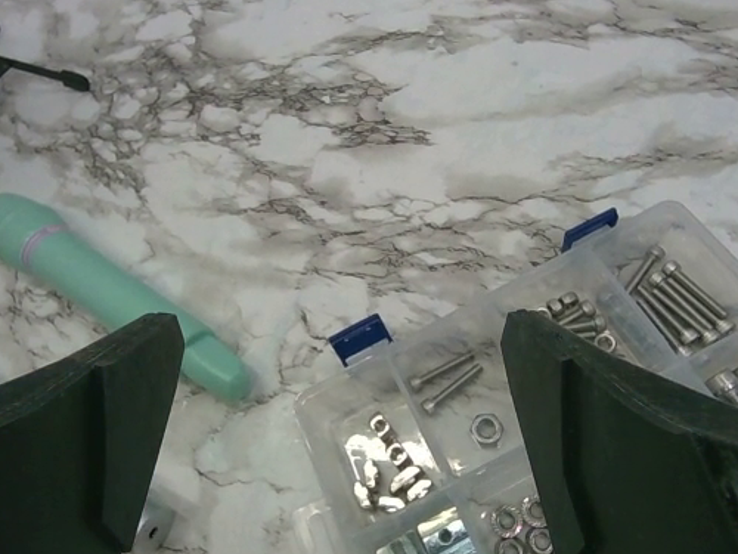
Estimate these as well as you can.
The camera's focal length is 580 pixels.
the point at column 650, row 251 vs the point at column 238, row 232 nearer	The point at column 650, row 251
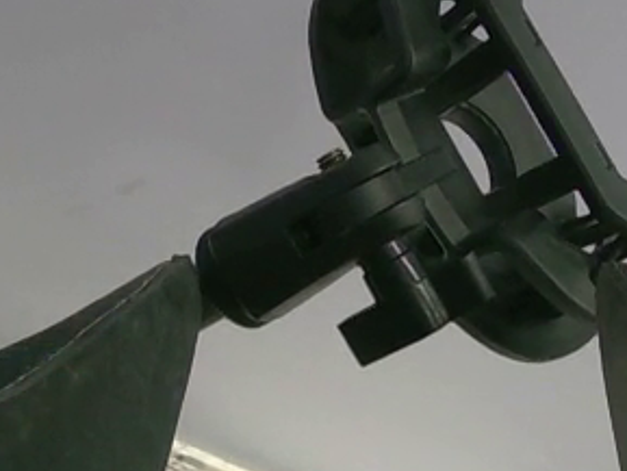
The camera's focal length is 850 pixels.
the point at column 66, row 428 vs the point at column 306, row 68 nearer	The point at column 66, row 428
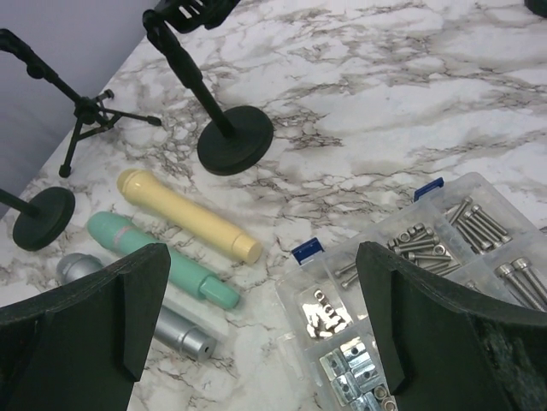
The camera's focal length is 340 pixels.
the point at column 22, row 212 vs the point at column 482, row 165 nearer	The point at column 482, row 165
